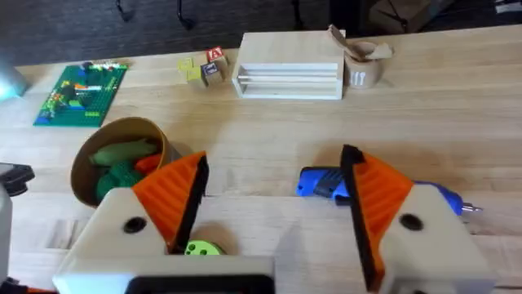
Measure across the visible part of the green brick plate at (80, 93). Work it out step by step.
True size ≈ 12.5 cm
Edge pixels: (55, 83), (108, 108)
Size in pixels = √((108 - 55)² + (108 - 83)²) = 59 px
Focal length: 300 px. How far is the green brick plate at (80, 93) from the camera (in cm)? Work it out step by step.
Distance = focal length · true size / size in pixels = 300 · 12.5 / 59 = 63.6 cm
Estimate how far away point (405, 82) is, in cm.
50.8
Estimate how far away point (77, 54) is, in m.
1.804
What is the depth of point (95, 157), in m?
0.440
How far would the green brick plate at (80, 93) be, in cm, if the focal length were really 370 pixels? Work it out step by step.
Distance = focal length · true size / size in pixels = 370 · 12.5 / 59 = 78.4 cm
